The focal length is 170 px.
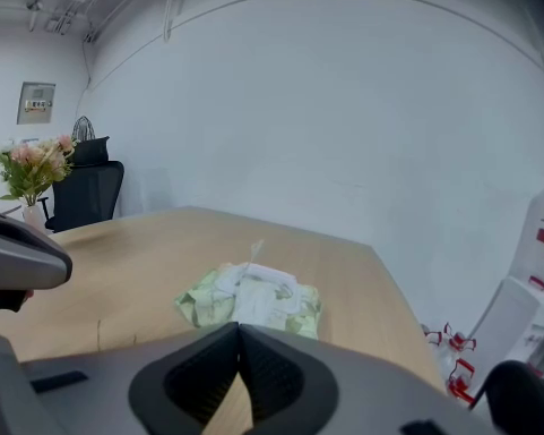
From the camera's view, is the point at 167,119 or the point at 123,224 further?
the point at 167,119

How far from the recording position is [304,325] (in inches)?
6.49

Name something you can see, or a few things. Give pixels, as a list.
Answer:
- pack (248, 297)

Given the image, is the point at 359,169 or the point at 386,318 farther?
the point at 359,169

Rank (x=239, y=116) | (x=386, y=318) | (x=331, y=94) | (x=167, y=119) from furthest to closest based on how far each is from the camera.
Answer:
(x=167, y=119), (x=239, y=116), (x=331, y=94), (x=386, y=318)

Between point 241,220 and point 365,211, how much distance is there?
21.23 inches

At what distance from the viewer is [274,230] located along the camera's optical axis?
687mm

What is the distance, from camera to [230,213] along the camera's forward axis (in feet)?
2.821

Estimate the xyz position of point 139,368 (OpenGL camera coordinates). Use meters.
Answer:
(-0.051, -0.059, -0.039)

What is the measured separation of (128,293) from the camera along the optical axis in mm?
200

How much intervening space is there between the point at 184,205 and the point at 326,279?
92.2 cm

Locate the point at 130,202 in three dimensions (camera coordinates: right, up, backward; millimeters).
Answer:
(-1181, 168, -1162)

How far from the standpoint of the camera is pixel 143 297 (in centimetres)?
20.5

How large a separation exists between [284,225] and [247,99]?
647mm

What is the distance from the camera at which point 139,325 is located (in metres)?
0.155

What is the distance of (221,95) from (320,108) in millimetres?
515

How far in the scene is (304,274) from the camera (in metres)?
0.381

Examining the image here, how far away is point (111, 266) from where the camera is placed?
0.249m
